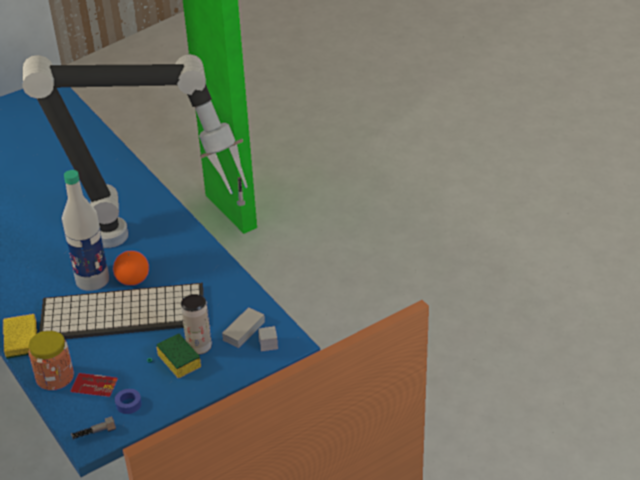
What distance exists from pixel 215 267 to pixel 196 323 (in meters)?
0.30

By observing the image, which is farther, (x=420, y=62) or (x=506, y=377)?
(x=420, y=62)

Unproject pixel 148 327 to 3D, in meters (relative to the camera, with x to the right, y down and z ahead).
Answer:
(-0.372, 0.190, 2.616)

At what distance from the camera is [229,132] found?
2788 mm

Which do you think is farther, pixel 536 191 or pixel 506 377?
pixel 536 191

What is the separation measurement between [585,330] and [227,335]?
5.378 ft

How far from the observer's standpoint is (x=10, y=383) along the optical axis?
3741 mm

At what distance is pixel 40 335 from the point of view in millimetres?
2474

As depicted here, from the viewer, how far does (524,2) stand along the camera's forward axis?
5.44 meters

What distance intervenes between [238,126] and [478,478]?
1387mm

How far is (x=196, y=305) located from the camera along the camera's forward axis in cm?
248.7

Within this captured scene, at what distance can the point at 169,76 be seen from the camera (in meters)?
2.70

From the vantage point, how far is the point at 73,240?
8.661 feet

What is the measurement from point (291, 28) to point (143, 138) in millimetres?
989

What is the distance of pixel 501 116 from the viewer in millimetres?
4762

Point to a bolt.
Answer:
(96,428)

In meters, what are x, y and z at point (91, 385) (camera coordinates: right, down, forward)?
(-0.475, 0.302, 2.507)

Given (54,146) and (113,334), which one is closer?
(113,334)

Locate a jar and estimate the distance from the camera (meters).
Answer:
(50, 360), 2.443 meters
